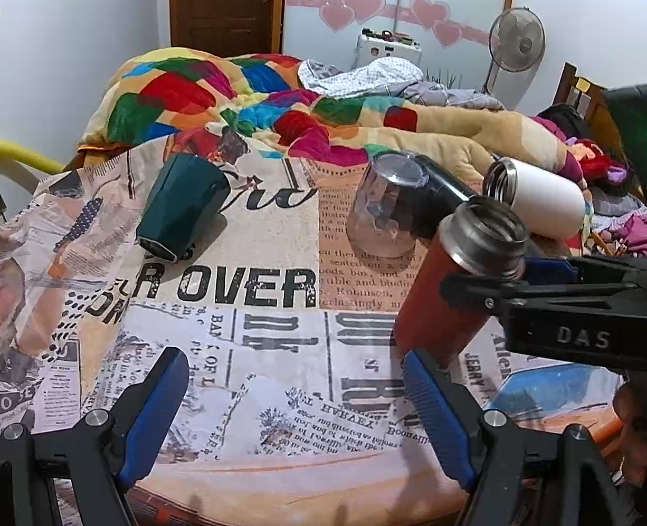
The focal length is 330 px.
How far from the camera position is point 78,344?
0.863 feet

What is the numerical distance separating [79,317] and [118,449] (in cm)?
33.0

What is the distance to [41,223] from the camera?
36.5 centimetres

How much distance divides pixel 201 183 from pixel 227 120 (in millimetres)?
489

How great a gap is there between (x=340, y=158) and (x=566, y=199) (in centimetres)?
42.6

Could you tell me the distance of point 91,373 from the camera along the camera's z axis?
0.243m

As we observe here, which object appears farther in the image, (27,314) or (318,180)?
(318,180)

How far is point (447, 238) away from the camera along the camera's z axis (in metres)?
0.175

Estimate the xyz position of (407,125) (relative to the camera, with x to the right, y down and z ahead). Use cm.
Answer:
(21.1, -33.9, 73.5)

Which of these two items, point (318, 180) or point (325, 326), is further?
point (318, 180)

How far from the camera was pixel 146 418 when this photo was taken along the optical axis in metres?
0.071

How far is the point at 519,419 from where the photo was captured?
0.698ft

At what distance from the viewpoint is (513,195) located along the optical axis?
1.061 ft

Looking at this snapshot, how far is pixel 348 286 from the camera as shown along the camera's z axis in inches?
11.32

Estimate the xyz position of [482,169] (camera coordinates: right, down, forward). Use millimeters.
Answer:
(359, -208, 647)

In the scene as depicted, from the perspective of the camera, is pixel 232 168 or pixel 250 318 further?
pixel 232 168

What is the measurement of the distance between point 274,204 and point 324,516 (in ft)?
1.000

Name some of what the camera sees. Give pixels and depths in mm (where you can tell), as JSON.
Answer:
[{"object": "newspaper-print table", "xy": [243, 460], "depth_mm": 181}, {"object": "clear glass mug", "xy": [386, 211]}, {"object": "white tumbler", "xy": [539, 195], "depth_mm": 318}, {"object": "colourful quilt", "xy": [243, 95], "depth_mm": 800}, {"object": "dark green cup", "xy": [182, 208], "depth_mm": 264}]
